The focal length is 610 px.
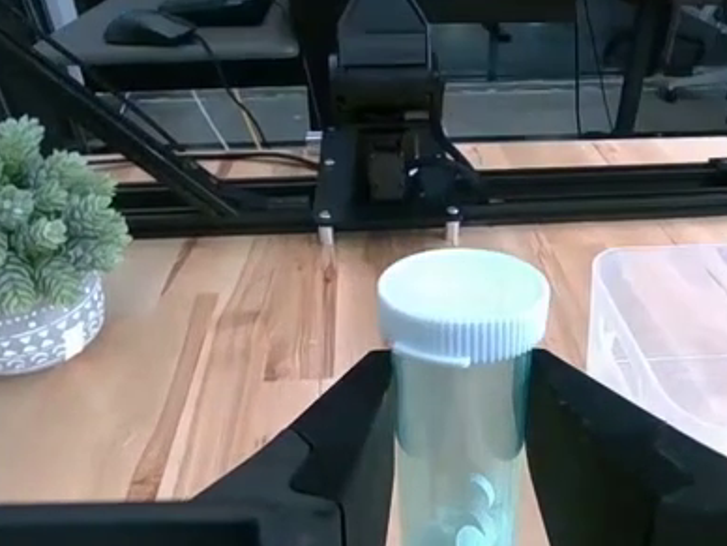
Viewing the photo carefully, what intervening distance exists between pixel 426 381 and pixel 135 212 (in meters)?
0.479

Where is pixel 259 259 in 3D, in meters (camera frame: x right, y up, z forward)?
(-0.081, 0.011, 0.488)

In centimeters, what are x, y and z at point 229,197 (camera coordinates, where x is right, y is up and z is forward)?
(-11.1, 6.3, 51.6)

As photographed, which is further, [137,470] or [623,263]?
[623,263]

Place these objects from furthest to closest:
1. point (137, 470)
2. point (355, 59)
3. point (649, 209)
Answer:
point (649, 209)
point (355, 59)
point (137, 470)

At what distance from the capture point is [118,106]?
1.587 feet

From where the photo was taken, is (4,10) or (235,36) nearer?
(4,10)

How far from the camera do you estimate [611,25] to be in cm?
301.4

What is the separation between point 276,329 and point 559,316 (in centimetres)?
19.4

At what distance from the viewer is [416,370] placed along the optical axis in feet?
0.311

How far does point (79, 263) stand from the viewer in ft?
1.169

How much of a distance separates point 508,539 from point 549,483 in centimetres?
2.6

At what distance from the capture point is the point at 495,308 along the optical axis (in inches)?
3.62

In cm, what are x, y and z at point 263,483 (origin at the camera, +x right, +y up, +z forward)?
(-1.0, -2.1, 6.2)

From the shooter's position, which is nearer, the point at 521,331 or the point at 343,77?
the point at 521,331

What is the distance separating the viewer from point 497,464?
0.098 m

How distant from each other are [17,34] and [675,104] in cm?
342.9

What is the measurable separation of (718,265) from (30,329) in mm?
477

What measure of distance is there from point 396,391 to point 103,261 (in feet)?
1.023

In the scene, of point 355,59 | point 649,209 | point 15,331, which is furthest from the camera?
point 649,209

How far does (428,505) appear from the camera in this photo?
103 mm

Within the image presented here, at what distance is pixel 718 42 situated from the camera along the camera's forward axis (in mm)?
3075

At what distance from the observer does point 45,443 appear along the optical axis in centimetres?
34.2
